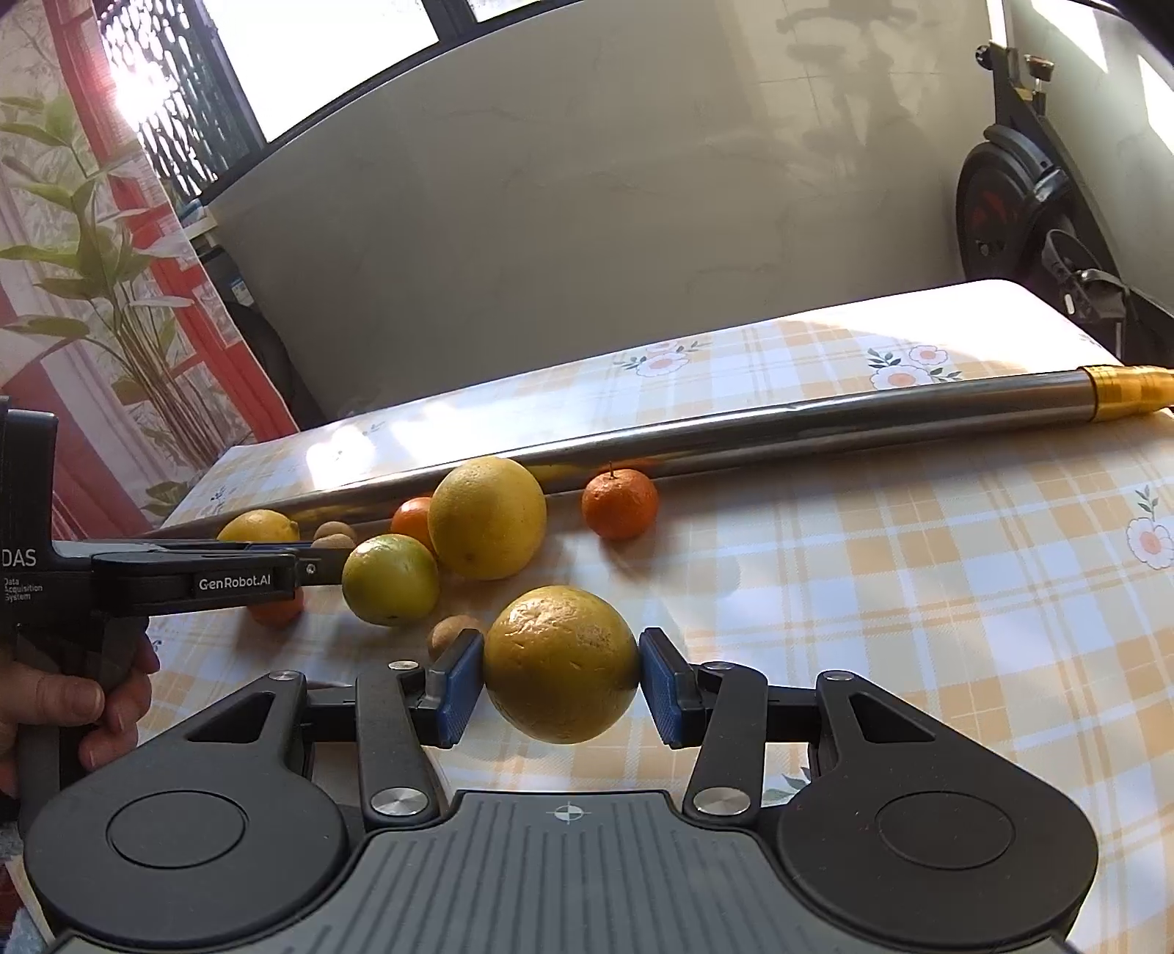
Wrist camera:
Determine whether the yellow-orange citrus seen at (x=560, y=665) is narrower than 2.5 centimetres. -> No
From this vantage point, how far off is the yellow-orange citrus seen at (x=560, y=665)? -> It's about 12.1 centimetres away.
